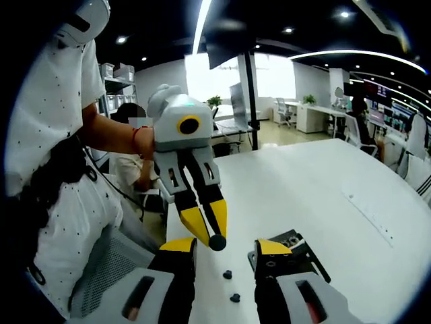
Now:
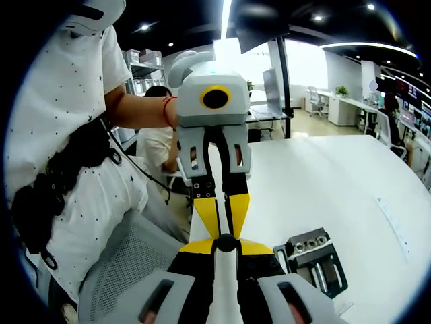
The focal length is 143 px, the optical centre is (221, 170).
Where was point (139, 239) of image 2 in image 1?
[119, 254]
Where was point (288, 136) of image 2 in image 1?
[256, 148]
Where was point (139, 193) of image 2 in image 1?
[115, 209]
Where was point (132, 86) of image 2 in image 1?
[105, 102]
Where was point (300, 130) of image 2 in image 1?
[269, 141]
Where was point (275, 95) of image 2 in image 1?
[241, 109]
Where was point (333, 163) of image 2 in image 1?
[300, 169]
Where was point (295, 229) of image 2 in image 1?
[268, 234]
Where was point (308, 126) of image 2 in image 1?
[277, 136]
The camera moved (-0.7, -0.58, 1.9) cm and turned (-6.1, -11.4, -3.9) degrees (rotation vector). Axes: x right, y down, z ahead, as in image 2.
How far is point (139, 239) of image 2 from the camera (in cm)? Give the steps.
In image 1: (119, 254)
Lens distortion: too large to triangulate
Depth ≈ 21.7 cm
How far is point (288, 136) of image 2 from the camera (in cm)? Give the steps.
In image 1: (256, 148)
Lens distortion: too large to triangulate
Depth ≈ 83.2 cm
